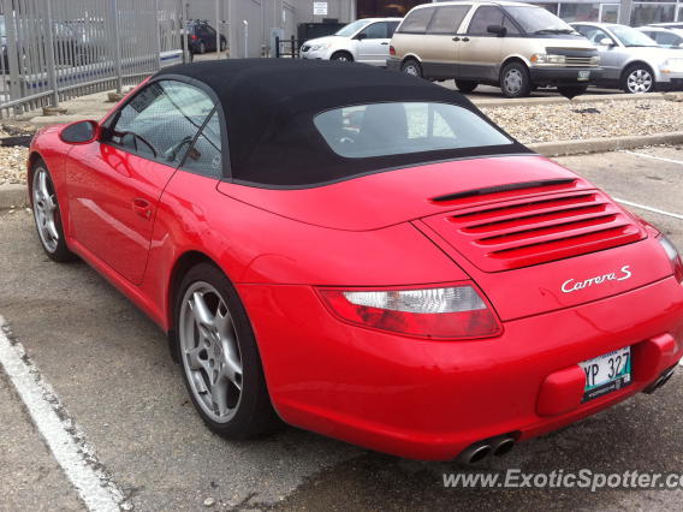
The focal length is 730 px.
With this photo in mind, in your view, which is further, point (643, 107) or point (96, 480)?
point (643, 107)

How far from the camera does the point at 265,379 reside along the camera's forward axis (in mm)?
2555

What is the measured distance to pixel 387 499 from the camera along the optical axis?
8.42ft

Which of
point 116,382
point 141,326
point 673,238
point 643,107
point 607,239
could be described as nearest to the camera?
point 607,239

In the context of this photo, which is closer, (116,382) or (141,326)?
(116,382)

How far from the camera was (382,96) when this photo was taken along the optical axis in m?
3.22

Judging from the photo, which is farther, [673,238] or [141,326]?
[673,238]

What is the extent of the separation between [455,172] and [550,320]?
776 mm

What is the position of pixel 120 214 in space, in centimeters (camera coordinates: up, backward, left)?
(20, -351, 106)

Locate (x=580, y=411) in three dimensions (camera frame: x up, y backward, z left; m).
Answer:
(-0.51, -2.41, -0.79)

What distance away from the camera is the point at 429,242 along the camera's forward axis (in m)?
2.38

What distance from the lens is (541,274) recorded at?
2375mm

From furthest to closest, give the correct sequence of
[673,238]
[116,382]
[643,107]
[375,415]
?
[643,107] → [673,238] → [116,382] → [375,415]

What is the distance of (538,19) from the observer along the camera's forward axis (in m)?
14.0

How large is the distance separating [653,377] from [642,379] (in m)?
0.05

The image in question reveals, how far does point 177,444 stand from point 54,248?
234 centimetres

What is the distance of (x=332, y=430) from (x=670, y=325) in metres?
1.25

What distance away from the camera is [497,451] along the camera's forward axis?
232 centimetres

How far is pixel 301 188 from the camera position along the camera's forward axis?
107 inches

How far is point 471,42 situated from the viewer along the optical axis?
14.2 meters

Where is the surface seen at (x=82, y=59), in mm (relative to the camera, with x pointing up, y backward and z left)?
(2953, -11026, 3892)

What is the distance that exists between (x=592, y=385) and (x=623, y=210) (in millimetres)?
859

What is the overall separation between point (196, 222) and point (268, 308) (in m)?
0.60
